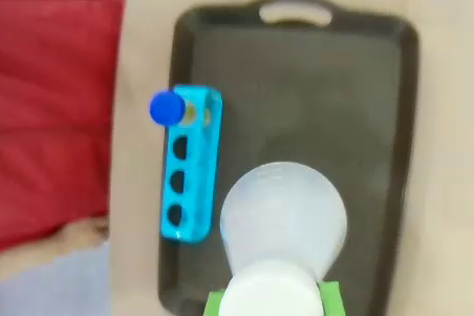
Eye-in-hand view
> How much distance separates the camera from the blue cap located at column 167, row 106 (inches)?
13.8 inches
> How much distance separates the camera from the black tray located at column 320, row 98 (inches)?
16.5 inches
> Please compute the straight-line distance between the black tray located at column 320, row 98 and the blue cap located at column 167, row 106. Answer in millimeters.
179 millimeters
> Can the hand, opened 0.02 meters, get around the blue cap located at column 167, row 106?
no
